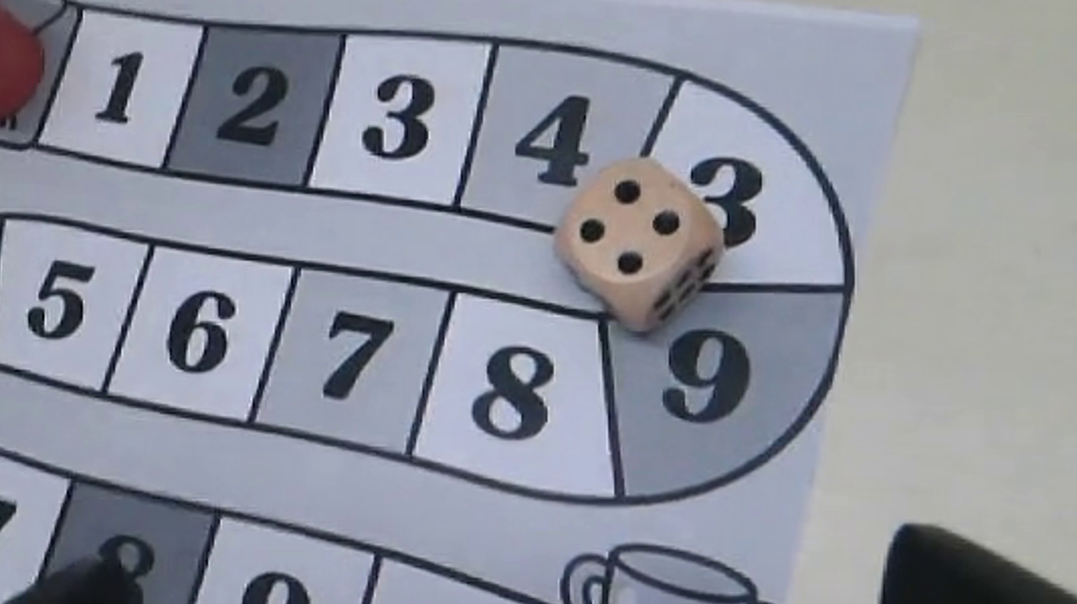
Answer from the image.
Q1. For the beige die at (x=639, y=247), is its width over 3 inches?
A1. no

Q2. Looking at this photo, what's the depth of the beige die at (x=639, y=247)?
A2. Somewhere near 22 centimetres.

